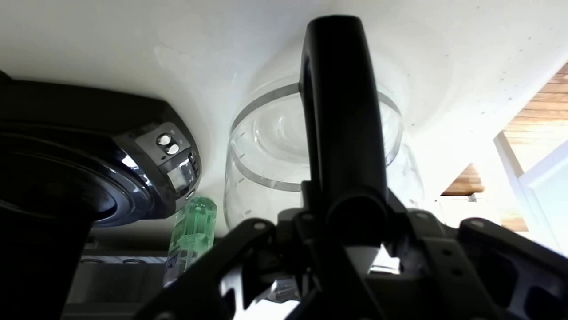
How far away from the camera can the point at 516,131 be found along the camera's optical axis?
5.116 feet

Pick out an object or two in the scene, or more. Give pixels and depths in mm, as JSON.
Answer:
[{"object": "counter", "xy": [199, 40], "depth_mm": 220}, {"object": "green-topped bottle", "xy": [191, 231], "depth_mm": 382}]

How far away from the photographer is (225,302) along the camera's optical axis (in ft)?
0.299

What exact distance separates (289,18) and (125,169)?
0.176 metres

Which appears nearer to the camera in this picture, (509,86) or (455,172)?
(509,86)

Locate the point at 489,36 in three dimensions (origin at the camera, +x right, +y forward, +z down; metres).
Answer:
(0.135, 0.217, -0.084)

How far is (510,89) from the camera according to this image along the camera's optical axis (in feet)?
0.845

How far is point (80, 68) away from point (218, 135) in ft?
0.387

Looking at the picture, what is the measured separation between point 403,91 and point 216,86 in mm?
148

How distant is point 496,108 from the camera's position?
0.902 ft

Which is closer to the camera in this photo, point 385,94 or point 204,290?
point 204,290

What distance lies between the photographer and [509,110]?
277 mm

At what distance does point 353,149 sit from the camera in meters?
0.143

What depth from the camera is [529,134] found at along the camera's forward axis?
1578 mm

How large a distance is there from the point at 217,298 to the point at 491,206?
2.619 metres

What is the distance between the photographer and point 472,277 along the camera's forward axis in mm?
86

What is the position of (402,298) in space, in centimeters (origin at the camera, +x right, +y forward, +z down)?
(3.1, 8.7, 3.6)

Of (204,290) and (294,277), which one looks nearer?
(204,290)
